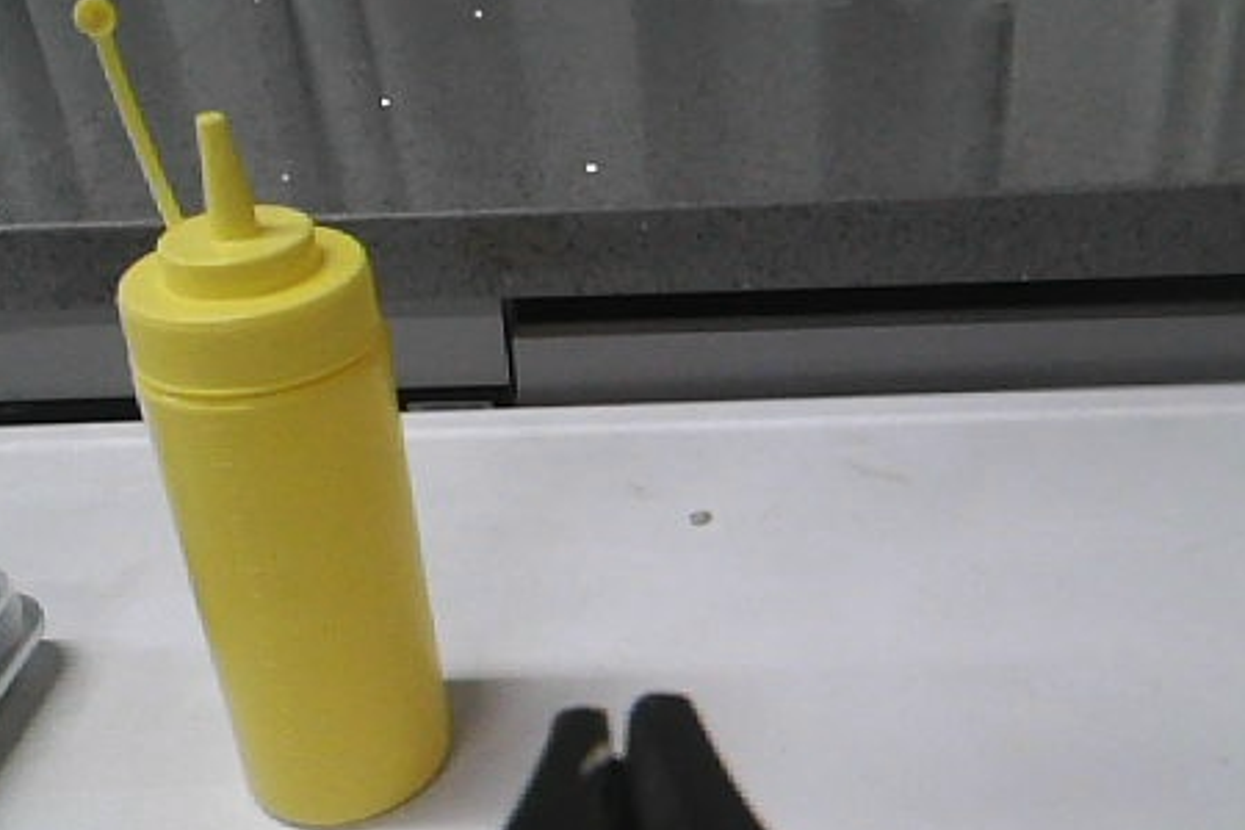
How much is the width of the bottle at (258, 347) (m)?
I'd say 0.059 metres.
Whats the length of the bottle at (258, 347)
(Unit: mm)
198 millimetres.
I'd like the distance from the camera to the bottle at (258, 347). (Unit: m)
Somewhere near 0.317 metres.
